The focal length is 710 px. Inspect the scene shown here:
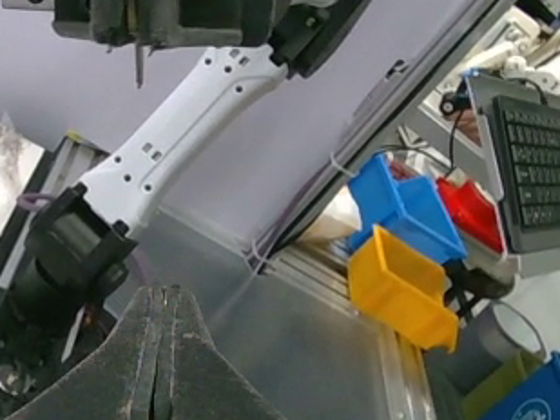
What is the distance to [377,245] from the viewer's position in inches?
41.97

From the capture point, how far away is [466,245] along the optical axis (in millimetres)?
1548

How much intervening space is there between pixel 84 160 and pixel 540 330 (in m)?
2.463

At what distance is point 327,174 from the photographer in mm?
889

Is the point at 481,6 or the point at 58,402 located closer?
the point at 58,402

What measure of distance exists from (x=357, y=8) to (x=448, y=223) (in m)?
0.715

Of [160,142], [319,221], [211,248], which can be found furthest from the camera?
[319,221]

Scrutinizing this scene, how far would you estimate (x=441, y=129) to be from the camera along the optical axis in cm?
86.9

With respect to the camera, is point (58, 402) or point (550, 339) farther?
point (550, 339)

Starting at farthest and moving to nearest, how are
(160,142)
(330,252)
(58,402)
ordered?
1. (330,252)
2. (160,142)
3. (58,402)

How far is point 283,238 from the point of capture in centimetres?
95.0

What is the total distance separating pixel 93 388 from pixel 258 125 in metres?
0.798

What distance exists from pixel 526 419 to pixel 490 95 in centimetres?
186.8

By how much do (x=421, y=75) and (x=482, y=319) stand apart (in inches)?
82.67

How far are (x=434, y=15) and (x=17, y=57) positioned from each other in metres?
0.484

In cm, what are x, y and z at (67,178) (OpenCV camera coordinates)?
(-25.4, -3.8, 82.7)

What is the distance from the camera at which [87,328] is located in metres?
0.680

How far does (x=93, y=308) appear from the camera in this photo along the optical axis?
2.237 ft

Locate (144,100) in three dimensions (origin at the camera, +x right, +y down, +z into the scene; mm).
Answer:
(-168, -135, 861)

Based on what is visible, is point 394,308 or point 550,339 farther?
point 550,339

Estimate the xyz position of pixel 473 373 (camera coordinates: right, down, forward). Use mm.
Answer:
(724, 619, 2767)

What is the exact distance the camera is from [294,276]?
100.0 cm

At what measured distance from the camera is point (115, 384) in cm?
9.0
